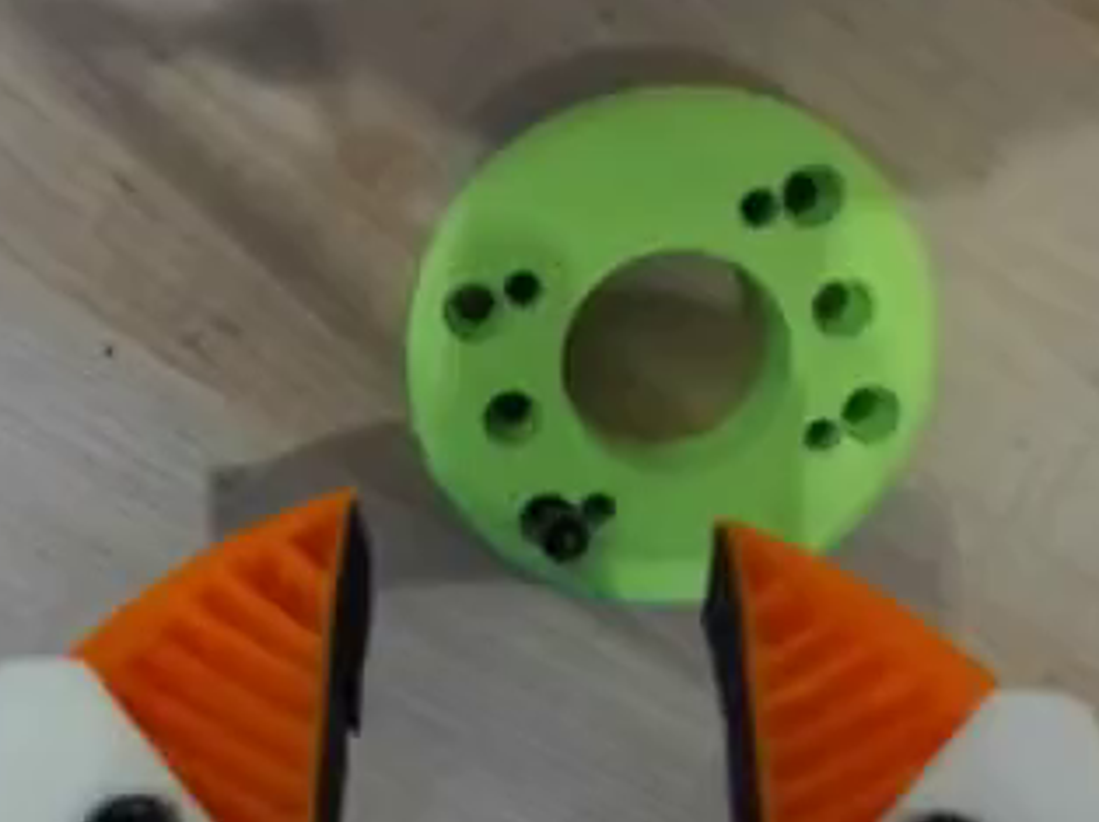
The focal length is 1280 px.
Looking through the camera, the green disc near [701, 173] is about 207 mm away.
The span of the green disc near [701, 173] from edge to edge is 88 mm.
